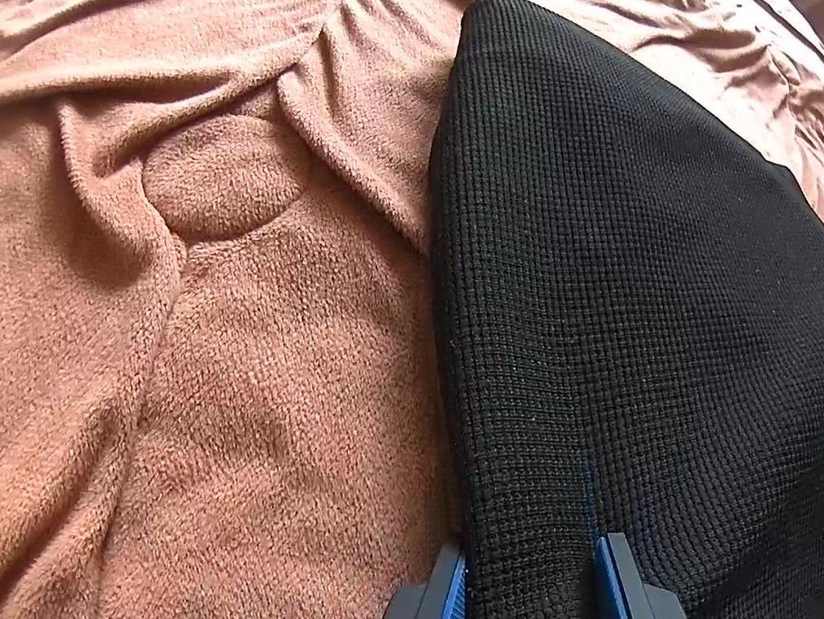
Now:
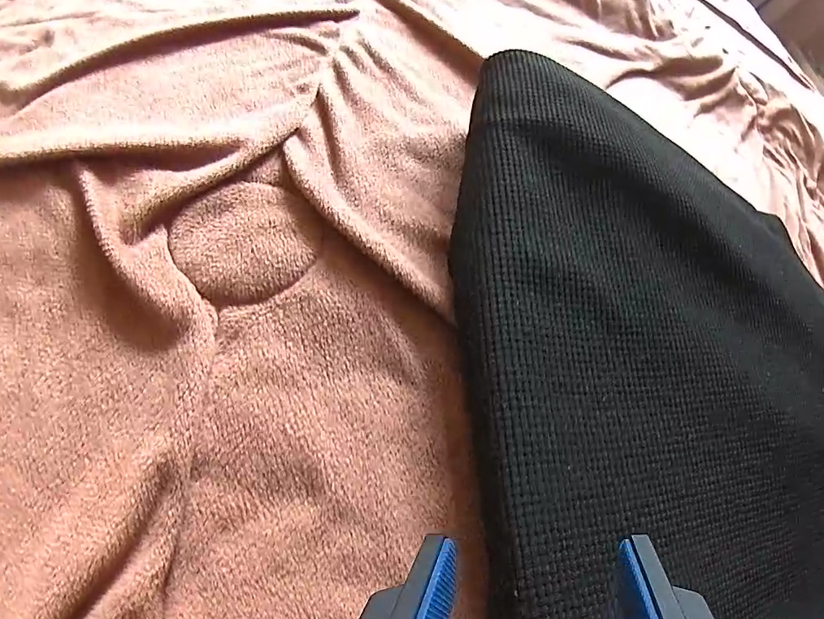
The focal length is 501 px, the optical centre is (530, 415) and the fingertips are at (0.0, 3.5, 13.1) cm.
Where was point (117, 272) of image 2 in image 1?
[83, 205]
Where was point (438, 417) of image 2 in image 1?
[427, 373]
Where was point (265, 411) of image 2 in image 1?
[227, 357]
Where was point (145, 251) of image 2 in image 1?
[115, 183]
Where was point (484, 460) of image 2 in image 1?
[453, 425]
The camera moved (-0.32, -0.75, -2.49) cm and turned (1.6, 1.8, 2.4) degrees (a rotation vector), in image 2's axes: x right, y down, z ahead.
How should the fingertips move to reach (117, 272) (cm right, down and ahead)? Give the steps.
In image 1: (83, 205)
Lens distortion: too large to triangulate
Estimated depth ~ 11.2 cm
Right of the camera ~ -13.0 cm
Down from the camera ~ -4.5 cm
From the fingertips = (right, down, depth) - fingertips = (-13.0, -4.5, 11.2) - (0.0, 3.5, 13.1) = (-13.0, -8.0, -1.9) cm
If I closed now, would that point be between the fingertips? no
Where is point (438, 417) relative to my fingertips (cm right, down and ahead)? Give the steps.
In image 1: (427, 373)
Lens distortion: small
With the camera's turn undone = (427, 373) rotated by (-1.6, -1.8, -2.4) degrees = (409, 392)
Parallax in x = 409 - 438 = -29 px
Pixels from centre = 409 - 530 = -121 px
Depth = (focal length * move right - pixels from centre * move ahead) / parallax = (501 * (-0.32) - (-121) * (-2.49)) / (-29) = (-160.32 - 301.29) / (-29) = -461.61 / (-29) = 15.9 cm
Right of the camera = (x - centre x) * depth / focal length = (438 - 530) * 15.9 / 501 = -2.9 cm
Down from the camera = (y - centre y) * depth / focal length = (417 - 415) * 15.9 / 501 = 0.1 cm
From the fingertips = (right, down, depth) - fingertips = (-2.9, 0.1, 15.9) - (0.0, 3.5, 13.1) = (-2.9, -3.4, 2.8) cm
If I closed now, would that point be between the fingertips? no
